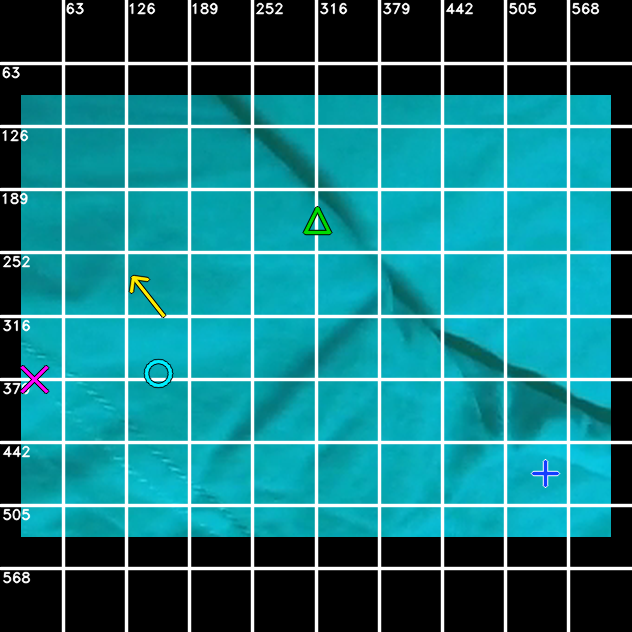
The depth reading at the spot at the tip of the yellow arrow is 15 cm.
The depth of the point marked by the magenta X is 14 cm.
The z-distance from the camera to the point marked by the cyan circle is 16 cm.
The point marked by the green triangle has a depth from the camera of 18 cm.
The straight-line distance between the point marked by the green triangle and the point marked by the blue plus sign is 13 cm.
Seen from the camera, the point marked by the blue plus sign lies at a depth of 25 cm.
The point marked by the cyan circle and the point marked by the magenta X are 3 cm apart.
